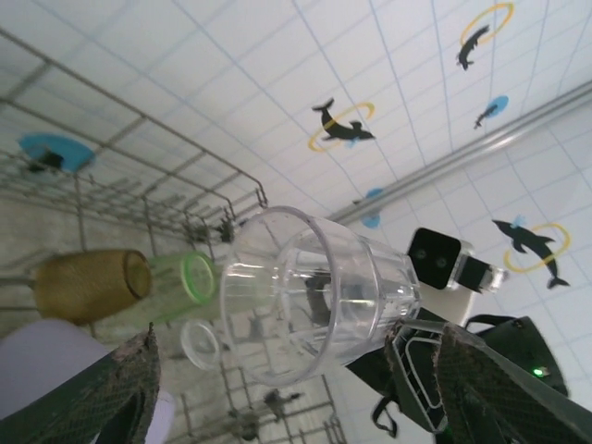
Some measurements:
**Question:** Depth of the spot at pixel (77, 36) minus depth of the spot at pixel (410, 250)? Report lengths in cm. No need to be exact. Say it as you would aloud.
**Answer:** five centimetres

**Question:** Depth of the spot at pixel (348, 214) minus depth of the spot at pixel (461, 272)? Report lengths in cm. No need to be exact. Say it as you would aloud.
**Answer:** sixty-seven centimetres

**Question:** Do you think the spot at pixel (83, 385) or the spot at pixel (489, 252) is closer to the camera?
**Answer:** the spot at pixel (83, 385)

